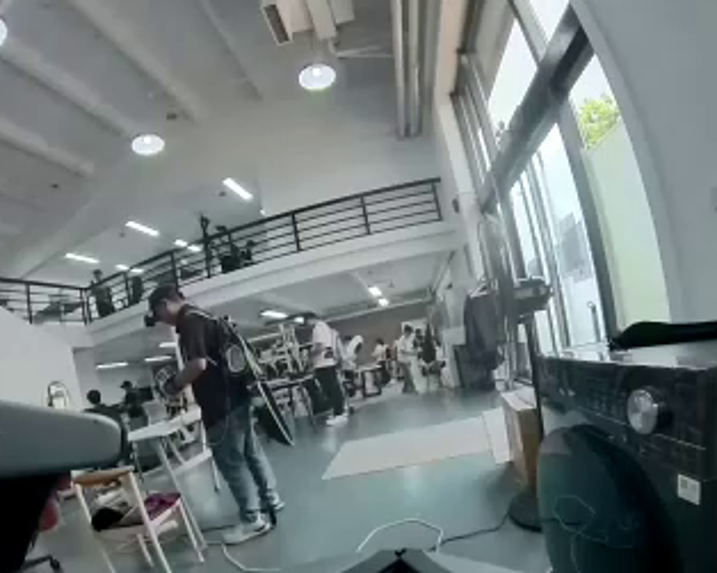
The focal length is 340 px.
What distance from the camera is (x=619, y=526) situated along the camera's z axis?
1.278 ft

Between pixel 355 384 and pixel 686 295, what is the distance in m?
4.13

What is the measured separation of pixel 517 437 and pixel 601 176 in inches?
67.27

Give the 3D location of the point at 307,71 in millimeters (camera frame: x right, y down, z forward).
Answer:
(-706, -2839, 4488)

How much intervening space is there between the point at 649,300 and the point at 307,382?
12.640ft

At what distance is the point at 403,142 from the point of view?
554.3 cm

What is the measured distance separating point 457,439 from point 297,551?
1652 mm

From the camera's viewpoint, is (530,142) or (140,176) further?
(140,176)

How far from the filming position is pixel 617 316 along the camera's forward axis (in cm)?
186.7

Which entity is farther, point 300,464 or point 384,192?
point 384,192

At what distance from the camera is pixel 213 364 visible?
1797 millimetres

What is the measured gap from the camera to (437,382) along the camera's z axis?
4.60 meters

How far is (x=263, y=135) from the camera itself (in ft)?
17.78

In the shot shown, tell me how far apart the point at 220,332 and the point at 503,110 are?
3.34 metres

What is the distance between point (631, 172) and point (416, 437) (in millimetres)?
2637

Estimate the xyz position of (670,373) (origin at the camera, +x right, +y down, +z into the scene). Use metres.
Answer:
(0.378, 0.082, 0.313)

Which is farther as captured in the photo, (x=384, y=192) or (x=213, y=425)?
(x=384, y=192)

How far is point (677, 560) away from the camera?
24.3cm

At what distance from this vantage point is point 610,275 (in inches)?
76.18

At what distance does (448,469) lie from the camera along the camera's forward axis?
2019mm

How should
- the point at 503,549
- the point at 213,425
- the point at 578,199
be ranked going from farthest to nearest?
the point at 578,199 > the point at 213,425 > the point at 503,549

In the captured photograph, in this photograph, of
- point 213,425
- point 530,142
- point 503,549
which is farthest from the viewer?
point 530,142

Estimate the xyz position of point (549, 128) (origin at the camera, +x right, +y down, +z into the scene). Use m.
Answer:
(1.430, -1.317, 2.502)
